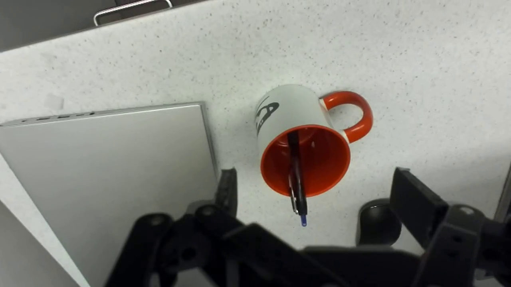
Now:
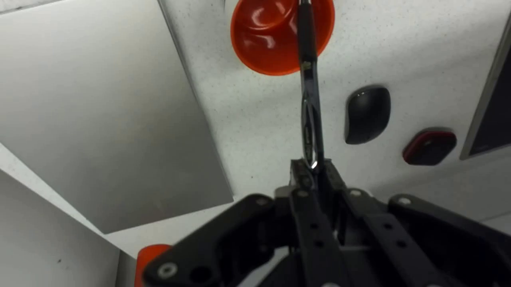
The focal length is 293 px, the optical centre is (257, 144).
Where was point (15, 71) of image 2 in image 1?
[73, 158]
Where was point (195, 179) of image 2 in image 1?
hidden
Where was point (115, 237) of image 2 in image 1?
out of view
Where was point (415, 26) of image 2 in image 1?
[425, 154]
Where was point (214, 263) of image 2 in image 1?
on the gripper
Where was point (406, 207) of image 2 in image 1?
on the gripper
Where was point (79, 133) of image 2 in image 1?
[110, 212]
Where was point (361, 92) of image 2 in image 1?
[374, 205]
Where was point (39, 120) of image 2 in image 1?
[79, 199]
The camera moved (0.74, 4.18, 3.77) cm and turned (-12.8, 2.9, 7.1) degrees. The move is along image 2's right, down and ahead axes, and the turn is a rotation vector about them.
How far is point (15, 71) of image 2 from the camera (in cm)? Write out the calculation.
Same point in image 1: (73, 158)
Lens distortion: small
With the camera's turn undone = (73, 158) rotated by (12.8, -2.9, -7.1) degrees = (50, 116)
Parallax in y = 116 − 71 = 45 px
Pixels from centre = 116 − 144 = -28 px
Depth = (focal length × move down − pixels from centre × move ahead) / parallax = (293 × 4.18 − (-28) × 3.77) / 45 = (1224.74 − (-105.56)) / 45 = 1330.3 / 45 = 29.6 cm
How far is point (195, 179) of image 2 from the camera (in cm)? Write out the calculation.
Same point in image 1: hidden, so can't triangulate
Depth by eye ≈ 45.2 cm
